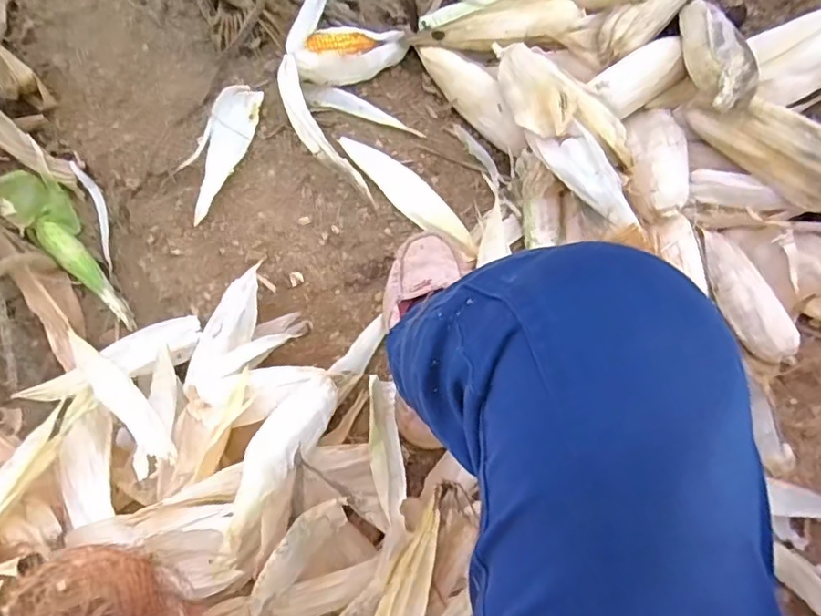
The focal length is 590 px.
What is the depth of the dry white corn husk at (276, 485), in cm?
52.8
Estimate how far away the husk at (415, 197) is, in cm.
72.2
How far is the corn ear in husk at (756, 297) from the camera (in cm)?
69.5
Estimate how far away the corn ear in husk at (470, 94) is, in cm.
76.4
